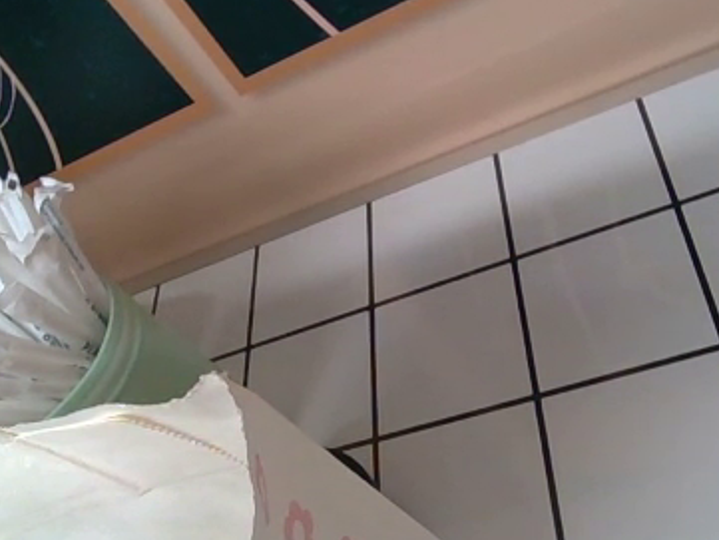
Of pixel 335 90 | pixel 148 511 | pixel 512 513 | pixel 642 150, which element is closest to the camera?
pixel 148 511

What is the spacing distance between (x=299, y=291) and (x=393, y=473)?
17.4 centimetres

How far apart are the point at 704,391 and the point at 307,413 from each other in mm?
237

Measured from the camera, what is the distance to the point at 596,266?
460mm

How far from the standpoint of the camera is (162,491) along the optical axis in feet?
0.719

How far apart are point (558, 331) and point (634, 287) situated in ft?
0.158

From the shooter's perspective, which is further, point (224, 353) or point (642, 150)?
point (224, 353)

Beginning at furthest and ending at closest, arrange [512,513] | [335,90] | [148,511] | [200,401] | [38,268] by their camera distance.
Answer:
[335,90] → [512,513] → [38,268] → [148,511] → [200,401]

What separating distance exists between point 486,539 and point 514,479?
0.034 m

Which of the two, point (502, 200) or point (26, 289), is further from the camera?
point (502, 200)

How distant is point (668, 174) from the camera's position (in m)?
0.475

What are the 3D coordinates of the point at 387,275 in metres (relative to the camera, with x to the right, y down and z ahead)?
(0.019, 0.005, 0.539)

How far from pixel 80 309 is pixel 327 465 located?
0.226 meters

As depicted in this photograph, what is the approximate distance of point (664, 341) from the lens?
1.349 feet

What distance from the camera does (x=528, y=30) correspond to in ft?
1.729

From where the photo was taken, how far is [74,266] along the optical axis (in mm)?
366

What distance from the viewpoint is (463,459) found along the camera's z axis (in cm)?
42.8

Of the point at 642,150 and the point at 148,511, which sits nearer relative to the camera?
the point at 148,511

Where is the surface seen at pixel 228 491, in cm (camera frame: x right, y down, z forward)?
(-3.8, 6.4, 22.5)

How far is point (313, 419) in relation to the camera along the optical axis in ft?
1.627

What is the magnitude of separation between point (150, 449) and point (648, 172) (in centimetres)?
38.3

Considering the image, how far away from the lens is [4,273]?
343 millimetres

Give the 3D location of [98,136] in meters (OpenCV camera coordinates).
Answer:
(-0.195, -0.099, 0.596)
